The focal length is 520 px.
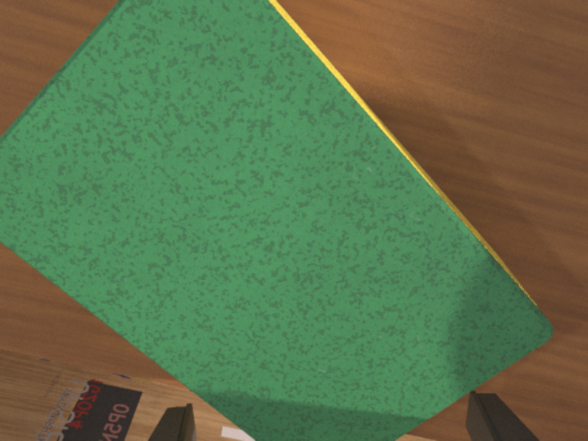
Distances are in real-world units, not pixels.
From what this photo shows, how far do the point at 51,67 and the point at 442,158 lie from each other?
0.320 ft

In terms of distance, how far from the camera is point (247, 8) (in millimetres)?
86

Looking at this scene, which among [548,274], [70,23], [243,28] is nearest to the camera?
[243,28]

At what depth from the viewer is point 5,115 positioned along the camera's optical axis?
0.128 meters

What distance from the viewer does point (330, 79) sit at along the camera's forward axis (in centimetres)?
9.0

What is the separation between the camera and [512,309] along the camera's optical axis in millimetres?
109

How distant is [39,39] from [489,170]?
0.114 metres

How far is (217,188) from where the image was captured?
3.86 inches

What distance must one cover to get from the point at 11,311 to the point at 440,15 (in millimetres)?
140

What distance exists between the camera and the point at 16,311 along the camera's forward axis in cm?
15.1

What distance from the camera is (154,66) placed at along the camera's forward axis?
0.293 ft

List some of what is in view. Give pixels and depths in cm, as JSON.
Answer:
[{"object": "sponge", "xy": [255, 227], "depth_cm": 10.1}]

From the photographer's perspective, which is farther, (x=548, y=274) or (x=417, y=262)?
(x=548, y=274)

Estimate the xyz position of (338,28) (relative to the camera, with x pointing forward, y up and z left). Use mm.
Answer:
(120, 44, -10)

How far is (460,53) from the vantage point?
0.123m

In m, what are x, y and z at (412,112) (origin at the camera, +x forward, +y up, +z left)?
(0.128, 0.026, -0.029)

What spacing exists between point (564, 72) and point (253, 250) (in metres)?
0.086

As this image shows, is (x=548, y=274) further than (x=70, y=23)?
Yes
